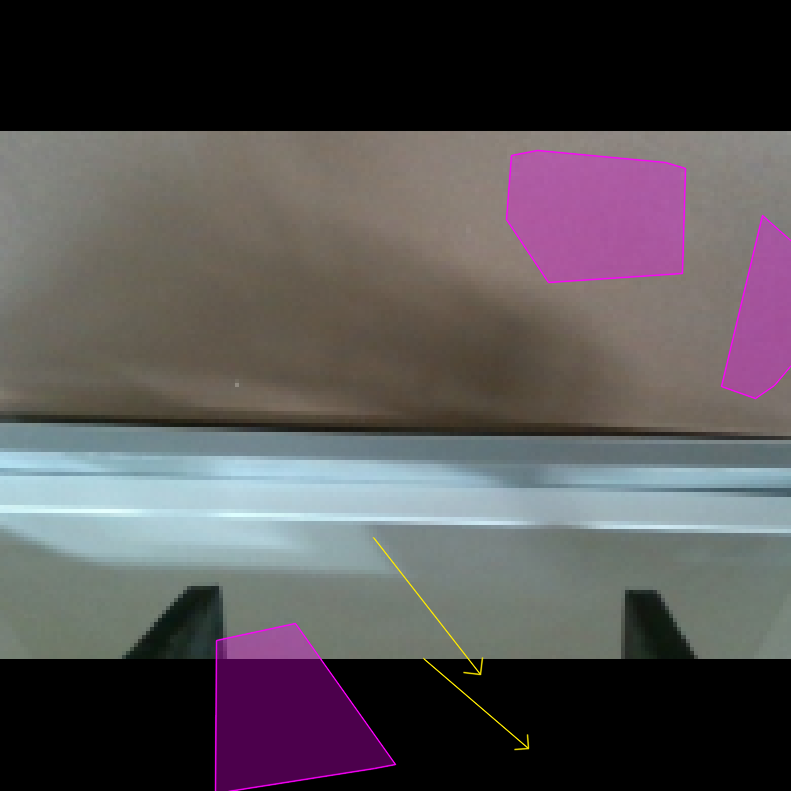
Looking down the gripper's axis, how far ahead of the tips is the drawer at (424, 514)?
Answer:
The drawer at (424, 514) is 1cm ahead.
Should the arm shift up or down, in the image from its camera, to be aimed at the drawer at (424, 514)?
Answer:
Go up.
